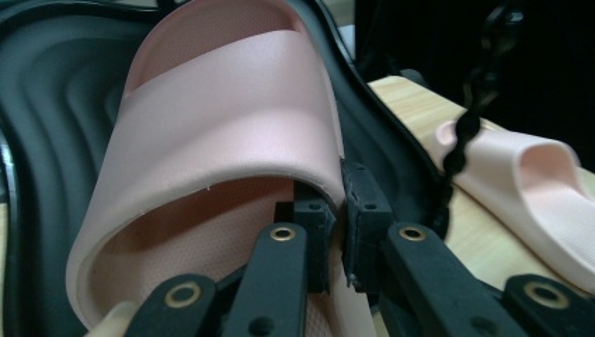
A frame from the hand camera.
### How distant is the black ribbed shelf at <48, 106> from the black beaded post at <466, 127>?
approximately 28.8 cm

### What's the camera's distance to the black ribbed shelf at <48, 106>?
approximately 21.9 cm

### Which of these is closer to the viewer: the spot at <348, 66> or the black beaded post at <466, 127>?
the black beaded post at <466, 127>

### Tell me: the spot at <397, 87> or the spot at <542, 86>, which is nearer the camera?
the spot at <397, 87>

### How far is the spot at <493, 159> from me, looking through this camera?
approximately 33.6 cm

